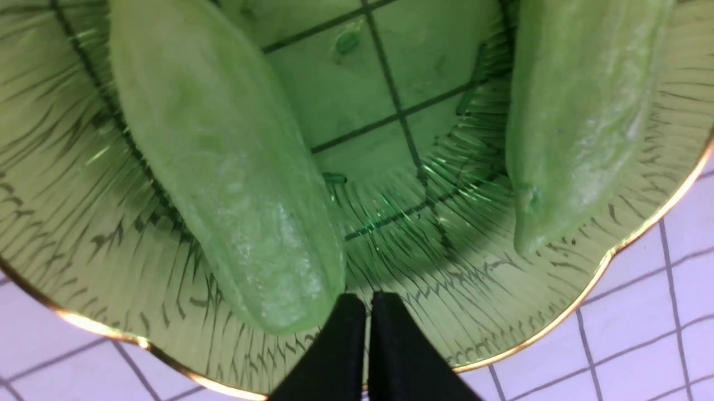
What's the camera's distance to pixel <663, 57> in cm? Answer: 16 centimetres
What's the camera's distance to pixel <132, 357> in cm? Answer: 21 centimetres
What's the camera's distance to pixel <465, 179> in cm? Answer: 21 centimetres
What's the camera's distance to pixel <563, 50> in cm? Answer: 16 centimetres
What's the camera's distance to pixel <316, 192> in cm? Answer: 16 centimetres
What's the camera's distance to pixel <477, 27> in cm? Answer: 19 centimetres
